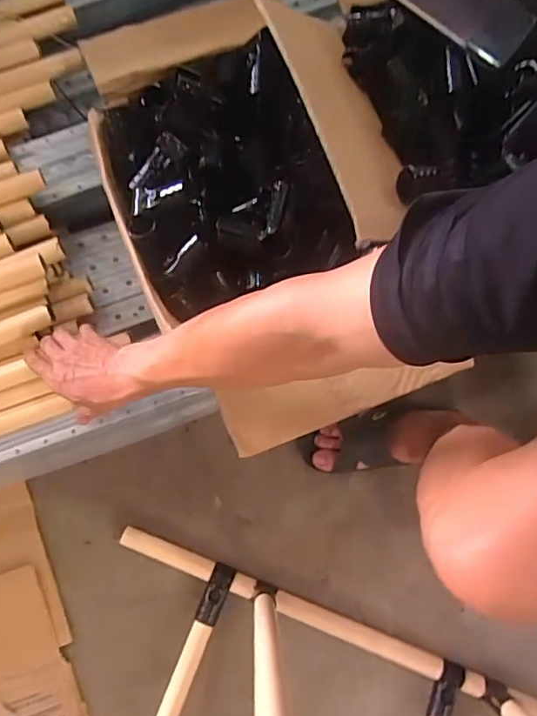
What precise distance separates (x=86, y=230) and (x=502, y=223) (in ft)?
2.18

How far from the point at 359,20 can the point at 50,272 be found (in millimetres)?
489

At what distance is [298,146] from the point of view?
0.59 meters

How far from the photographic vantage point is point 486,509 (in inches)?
14.77

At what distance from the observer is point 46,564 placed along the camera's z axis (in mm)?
780

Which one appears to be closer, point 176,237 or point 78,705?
point 176,237

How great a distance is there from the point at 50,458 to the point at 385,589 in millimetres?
506

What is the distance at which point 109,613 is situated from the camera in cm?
77.3

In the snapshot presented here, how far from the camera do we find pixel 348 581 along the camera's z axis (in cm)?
79.4

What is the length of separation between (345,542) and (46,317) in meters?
0.53

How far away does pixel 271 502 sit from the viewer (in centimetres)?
83.1

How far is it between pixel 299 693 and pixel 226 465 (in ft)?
1.14

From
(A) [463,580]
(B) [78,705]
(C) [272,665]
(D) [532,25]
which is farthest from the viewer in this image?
(B) [78,705]

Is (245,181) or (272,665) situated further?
(245,181)

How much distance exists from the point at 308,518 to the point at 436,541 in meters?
0.45

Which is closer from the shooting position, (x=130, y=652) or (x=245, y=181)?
(x=245, y=181)

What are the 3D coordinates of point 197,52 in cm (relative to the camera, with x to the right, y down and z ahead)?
(-8.8, -37.6, 66.2)

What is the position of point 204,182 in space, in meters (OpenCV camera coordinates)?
(-0.071, -0.195, 0.600)

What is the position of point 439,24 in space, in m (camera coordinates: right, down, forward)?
(0.189, -0.370, 0.602)

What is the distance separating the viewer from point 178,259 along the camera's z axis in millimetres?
598

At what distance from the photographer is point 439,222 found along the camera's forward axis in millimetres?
310

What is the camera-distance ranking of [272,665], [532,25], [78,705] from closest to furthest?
1. [272,665]
2. [532,25]
3. [78,705]

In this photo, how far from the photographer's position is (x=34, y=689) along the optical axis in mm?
746
